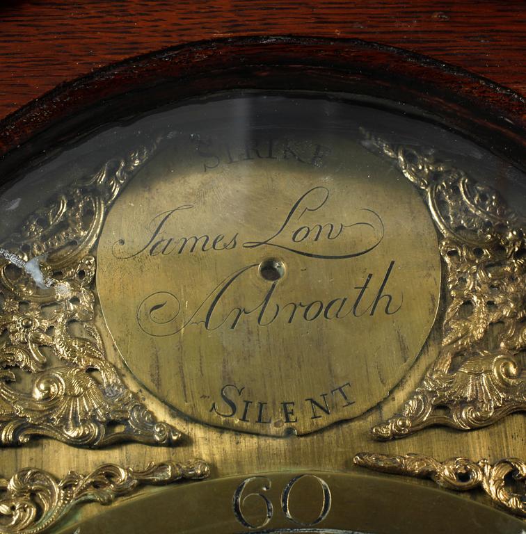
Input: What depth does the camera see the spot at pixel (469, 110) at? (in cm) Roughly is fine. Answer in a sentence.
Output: Seen from the camera, the spot at pixel (469, 110) lies at a depth of 47 cm.
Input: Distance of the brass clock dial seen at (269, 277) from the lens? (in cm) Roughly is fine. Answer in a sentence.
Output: The brass clock dial seen at (269, 277) appears at a camera distance of 46 cm.
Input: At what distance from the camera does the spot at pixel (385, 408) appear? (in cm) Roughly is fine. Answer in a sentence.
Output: Along the camera's viewing axis, the spot at pixel (385, 408) is 45 cm out.
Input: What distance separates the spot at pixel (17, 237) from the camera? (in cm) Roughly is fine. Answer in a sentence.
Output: The distance between the lens and the spot at pixel (17, 237) is 47 cm.
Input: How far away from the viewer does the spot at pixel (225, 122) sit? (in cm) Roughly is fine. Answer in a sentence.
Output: The spot at pixel (225, 122) appears at a camera distance of 48 cm.
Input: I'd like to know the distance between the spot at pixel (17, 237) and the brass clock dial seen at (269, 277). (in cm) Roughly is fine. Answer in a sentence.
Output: The distance separating the spot at pixel (17, 237) and the brass clock dial seen at (269, 277) is roughly 9 cm.
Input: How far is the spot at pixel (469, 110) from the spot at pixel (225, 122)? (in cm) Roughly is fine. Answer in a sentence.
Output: The direct distance between the spot at pixel (469, 110) and the spot at pixel (225, 122) works out to 9 cm.
